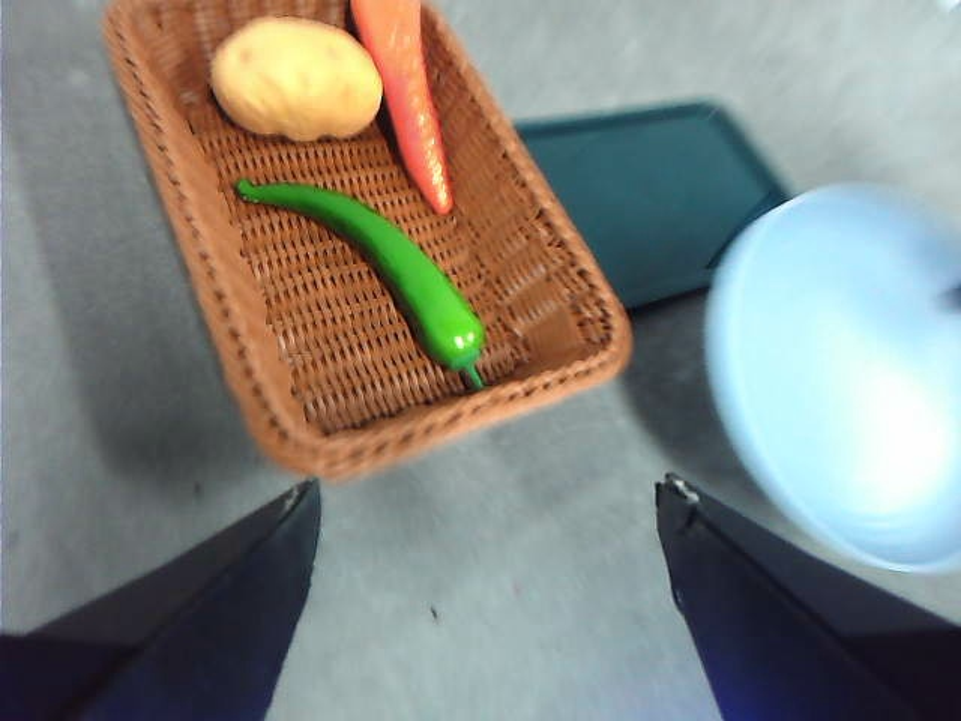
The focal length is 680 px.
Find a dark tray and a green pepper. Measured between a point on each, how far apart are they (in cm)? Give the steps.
Dark tray: at (646, 187), depth ≈ 49.1 cm
Green pepper: at (383, 263), depth ≈ 35.7 cm
Difference across the image ≈ 18.3 cm
Depth difference = 49.1 − 35.7 = 13.4 cm
Distance = √(difference across the image² + depth difference²) = √(18.3² + 13.4²) = 22.7 cm
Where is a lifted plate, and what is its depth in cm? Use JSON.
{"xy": [849, 377], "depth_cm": 40.8}
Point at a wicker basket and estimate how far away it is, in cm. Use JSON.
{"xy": [437, 428], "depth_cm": 29.5}
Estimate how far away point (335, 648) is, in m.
0.300
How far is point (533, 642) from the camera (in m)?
0.326
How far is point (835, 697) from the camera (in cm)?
7.7
